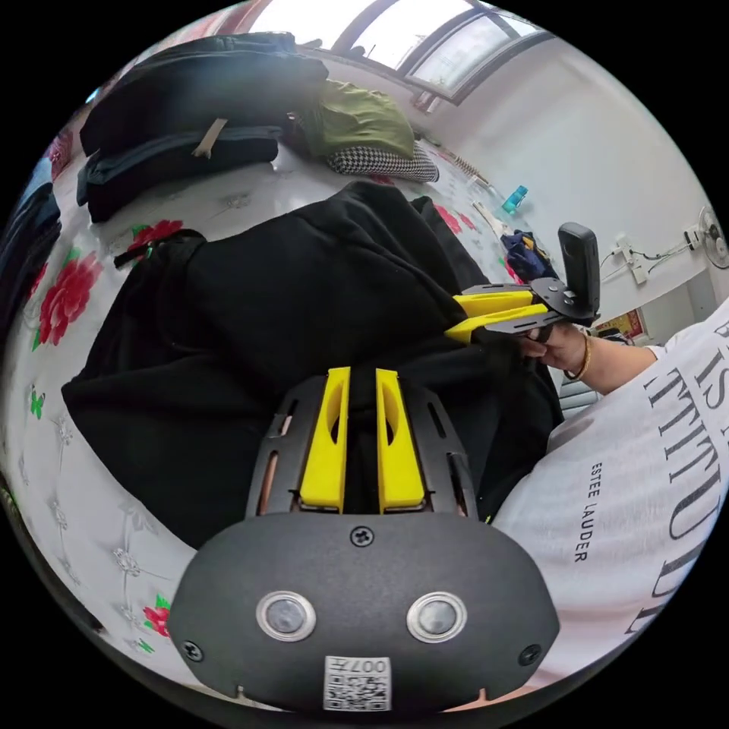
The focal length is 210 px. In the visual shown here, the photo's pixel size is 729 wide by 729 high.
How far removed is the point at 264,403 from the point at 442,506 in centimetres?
13.4

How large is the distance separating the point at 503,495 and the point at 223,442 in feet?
1.102

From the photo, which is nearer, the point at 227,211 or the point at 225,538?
the point at 225,538

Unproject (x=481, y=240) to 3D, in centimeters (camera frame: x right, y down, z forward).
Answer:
(35.9, -40.7, 53.7)

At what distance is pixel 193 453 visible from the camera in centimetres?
11.2

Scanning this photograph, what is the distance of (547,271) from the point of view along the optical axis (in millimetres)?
623

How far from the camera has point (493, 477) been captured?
23.6 cm

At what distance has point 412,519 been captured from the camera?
0.160 feet

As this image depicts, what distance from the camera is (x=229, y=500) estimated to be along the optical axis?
113 mm

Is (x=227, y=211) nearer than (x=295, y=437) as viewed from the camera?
No

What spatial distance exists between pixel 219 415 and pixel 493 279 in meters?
0.611

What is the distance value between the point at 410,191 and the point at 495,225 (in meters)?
0.495

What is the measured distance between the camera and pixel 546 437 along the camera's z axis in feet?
1.106

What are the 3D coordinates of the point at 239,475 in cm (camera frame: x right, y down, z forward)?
(-8.8, 7.3, 12.2)

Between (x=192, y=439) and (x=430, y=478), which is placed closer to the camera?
(x=430, y=478)

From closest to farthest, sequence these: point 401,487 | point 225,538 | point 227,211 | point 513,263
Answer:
point 225,538
point 401,487
point 227,211
point 513,263

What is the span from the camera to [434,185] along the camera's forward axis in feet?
1.806

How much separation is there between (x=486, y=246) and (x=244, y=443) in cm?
74.8

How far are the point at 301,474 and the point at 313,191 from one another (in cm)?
40.8

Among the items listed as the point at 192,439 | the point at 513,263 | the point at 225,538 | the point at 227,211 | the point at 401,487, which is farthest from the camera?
the point at 513,263

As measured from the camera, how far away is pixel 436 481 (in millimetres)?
66

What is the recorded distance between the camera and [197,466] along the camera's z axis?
0.362ft

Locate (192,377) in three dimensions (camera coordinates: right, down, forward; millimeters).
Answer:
(-124, 5, 122)
